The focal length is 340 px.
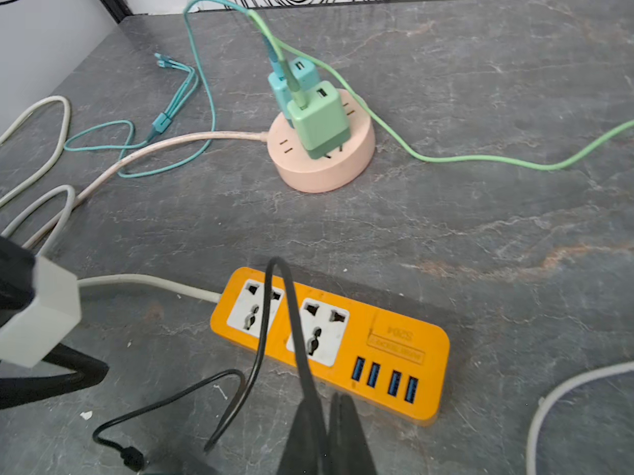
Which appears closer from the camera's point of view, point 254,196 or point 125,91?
point 254,196

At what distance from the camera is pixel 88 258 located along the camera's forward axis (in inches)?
14.36

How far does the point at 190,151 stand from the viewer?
40.1 centimetres

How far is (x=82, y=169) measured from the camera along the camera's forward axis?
449mm

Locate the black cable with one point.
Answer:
[263,338]

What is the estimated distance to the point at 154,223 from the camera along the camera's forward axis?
0.361 metres

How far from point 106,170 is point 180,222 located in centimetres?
13.5

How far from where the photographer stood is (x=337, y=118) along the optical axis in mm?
271

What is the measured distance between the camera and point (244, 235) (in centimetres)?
31.7

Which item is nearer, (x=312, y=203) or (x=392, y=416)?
(x=392, y=416)

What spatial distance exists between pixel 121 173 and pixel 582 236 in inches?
17.79

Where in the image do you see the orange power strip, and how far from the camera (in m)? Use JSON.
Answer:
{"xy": [332, 338], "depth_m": 0.218}

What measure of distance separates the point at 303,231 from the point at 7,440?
286 mm

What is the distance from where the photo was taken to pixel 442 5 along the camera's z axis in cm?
39.2

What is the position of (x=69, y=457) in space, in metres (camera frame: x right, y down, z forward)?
(-0.184, 0.153, 0.267)

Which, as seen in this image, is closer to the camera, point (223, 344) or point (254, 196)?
point (223, 344)

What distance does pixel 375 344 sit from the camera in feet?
0.686

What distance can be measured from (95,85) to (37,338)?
1.851ft

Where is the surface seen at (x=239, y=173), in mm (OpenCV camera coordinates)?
(-81, -64, 359)
